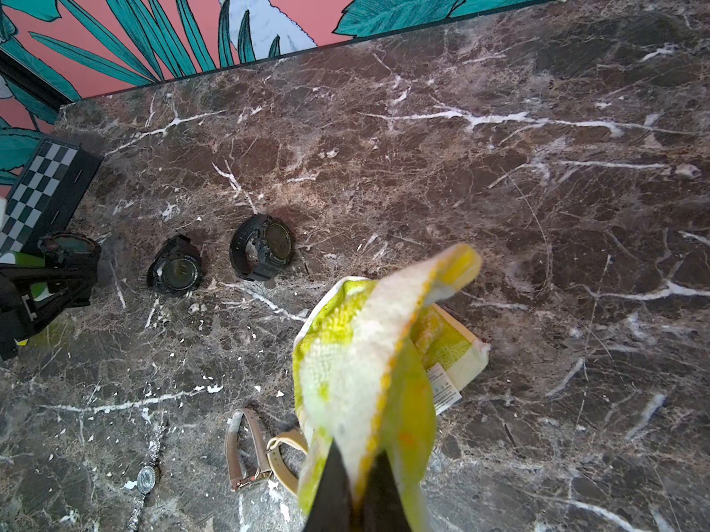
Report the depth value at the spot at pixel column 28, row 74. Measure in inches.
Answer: approx. 23.4 in
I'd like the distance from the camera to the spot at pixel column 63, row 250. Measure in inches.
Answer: approx. 13.5 in
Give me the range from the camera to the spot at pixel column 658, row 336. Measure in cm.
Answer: approx. 23.8 cm
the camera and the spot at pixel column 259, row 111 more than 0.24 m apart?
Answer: yes
